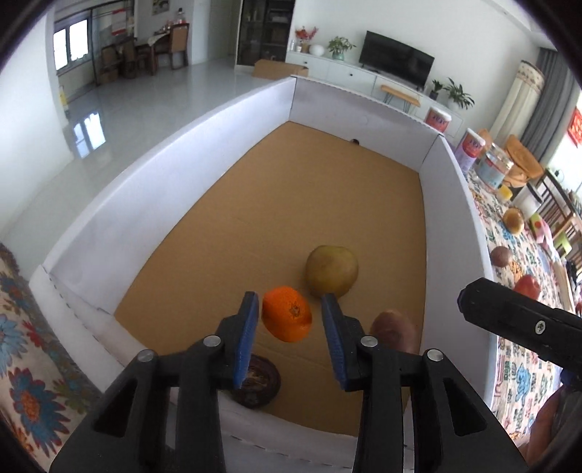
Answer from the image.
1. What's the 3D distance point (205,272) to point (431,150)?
408 millimetres
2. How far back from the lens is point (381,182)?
329 millimetres
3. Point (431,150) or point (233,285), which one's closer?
Point (233,285)
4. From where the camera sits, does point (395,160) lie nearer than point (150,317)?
No
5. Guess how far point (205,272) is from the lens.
200 millimetres
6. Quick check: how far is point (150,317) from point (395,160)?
454 millimetres
